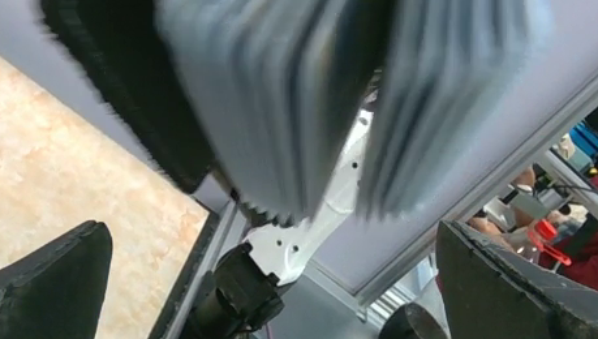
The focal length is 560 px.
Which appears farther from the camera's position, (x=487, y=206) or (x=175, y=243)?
(x=487, y=206)

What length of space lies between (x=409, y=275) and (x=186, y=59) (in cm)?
102.5

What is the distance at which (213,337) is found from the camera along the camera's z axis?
68.0 cm

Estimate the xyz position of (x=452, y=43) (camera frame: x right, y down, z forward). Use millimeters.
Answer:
(18, -15, 68)

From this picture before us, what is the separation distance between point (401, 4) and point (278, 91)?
0.063 ft

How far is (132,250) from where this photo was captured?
28.89 inches

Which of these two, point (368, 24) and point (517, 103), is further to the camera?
point (517, 103)

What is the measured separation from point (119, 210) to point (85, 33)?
73.2cm

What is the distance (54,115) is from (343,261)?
0.541 m

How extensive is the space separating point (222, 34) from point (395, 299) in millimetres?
1034

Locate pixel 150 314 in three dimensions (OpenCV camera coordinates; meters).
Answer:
(-0.181, 0.176, 0.678)

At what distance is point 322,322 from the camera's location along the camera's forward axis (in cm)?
90.6

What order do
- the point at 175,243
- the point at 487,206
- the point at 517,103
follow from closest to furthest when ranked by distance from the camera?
the point at 175,243
the point at 517,103
the point at 487,206

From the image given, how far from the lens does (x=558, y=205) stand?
1.117 metres

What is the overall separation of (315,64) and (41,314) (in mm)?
73

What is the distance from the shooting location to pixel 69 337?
0.118 m

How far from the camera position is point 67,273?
11.6 centimetres

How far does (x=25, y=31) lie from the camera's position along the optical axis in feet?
2.951

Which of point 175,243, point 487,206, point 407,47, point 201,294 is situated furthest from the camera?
point 487,206

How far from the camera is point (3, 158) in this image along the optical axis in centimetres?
69.6

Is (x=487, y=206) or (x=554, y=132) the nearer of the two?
(x=554, y=132)

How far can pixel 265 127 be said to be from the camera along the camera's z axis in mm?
81

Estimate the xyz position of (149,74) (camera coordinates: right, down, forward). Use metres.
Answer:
(-0.024, -0.015, 0.090)
